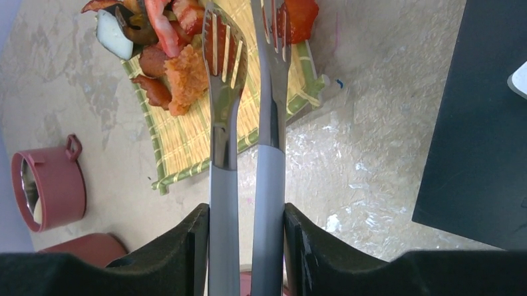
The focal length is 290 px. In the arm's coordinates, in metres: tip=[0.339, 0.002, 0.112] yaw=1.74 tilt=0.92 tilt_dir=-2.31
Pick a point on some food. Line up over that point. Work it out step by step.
Food: pixel (159, 96)
Where the gripper would land: (327, 181)
Error right in the image: about -0.174 m
Error up in the image: about 0.072 m
Image right, in the arm's axes = (cos(yaw), sin(yaw)) = (cos(1.74), sin(1.74)) = (-0.168, 0.986)
Image up, in the arm's axes = (-sin(yaw), cos(yaw)) = (-0.986, -0.168)
Move = error right * image right + error up * image up = -0.174 * (-0.168, 0.986) + 0.072 * (-0.986, -0.168) = (-0.042, -0.184) m
New position = tip + move = (0.339, 0.002) + (-0.042, -0.184) = (0.297, -0.182) m
Distance to move = sqrt((-0.042)^2 + (-0.184)^2) = 0.189 m
Lined up before the move (within 0.02 m)? 0.189 >= 0.02, so no
